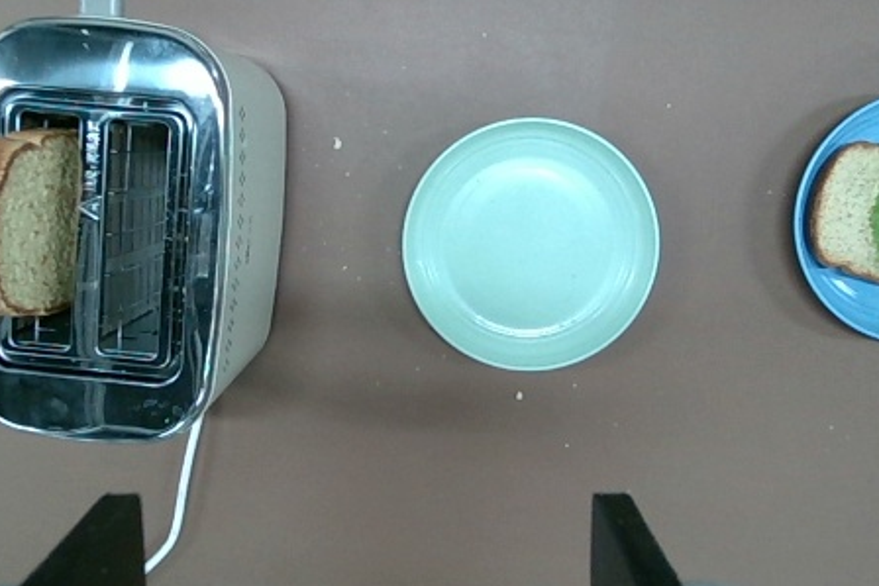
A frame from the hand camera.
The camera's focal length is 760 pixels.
Suppose the toaster gets flicked horizontally so it leaves the picture as soon as possible. Does it go right or left? -> left
If this image were displayed mirrored, would the toaster show up on the right or left half? -> right
